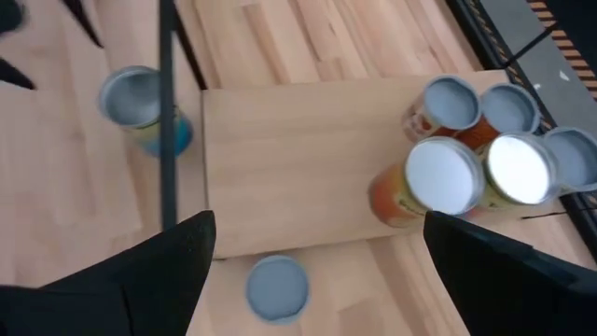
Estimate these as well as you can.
<question>If the multicoloured can near (x=129, y=93) stays put and the tomato can near (x=442, y=113) is nudged so they touch, which way is the tomato can near (x=442, y=113) nudged, left or right, as the camera sees it?</question>
<answer>Left.</answer>
<question>After the multicoloured can near (x=129, y=93) and the tomato can near (x=442, y=113) trade places, the tomato can near (x=442, y=113) ends up on which side of where it started in the image, right or left?</question>
<answer>Left.</answer>
